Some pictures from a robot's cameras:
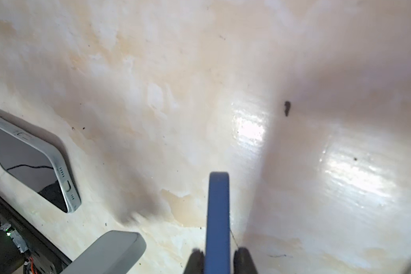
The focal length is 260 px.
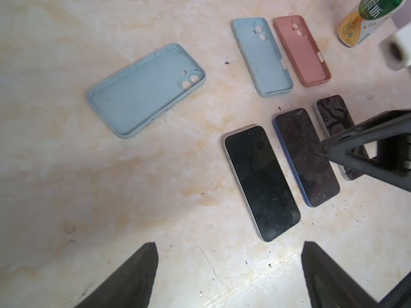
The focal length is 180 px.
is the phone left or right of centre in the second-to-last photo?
left

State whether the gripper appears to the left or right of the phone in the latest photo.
left

